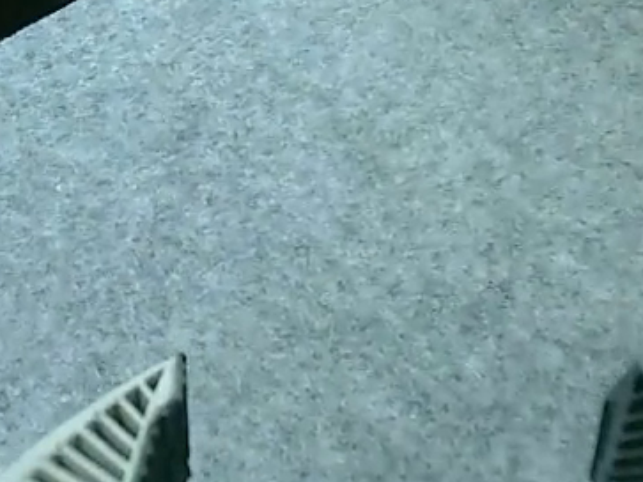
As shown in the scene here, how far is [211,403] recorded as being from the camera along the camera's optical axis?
0.239 meters

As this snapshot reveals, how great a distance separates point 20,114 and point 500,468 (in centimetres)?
22.6

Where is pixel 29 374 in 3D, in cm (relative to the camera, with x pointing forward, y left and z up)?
(25.0, 9.3, -4.3)

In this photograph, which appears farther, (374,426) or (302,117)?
(302,117)

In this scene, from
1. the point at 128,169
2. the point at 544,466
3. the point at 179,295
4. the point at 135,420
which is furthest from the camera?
the point at 128,169

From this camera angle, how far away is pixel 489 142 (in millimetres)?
284

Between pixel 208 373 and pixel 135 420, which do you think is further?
pixel 208 373

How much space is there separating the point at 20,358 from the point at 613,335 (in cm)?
18.3

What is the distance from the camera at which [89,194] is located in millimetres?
289

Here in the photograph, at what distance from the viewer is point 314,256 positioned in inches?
10.42

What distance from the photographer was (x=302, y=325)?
9.87 inches

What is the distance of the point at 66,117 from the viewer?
313 mm

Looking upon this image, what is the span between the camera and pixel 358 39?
32.0 cm

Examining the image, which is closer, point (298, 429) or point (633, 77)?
point (298, 429)

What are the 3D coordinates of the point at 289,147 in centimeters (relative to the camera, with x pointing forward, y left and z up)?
(29.2, 1.2, 3.4)

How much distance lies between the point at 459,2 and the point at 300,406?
18.2 cm

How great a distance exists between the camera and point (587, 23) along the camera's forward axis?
0.312 m

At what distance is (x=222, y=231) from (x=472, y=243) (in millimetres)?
84

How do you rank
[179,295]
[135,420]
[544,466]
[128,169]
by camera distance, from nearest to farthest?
[135,420]
[544,466]
[179,295]
[128,169]

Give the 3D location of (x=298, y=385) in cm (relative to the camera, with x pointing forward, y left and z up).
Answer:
(23.9, 0.7, -4.3)

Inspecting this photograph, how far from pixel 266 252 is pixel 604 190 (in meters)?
0.113

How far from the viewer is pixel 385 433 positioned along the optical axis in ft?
0.751

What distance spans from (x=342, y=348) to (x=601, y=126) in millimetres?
122
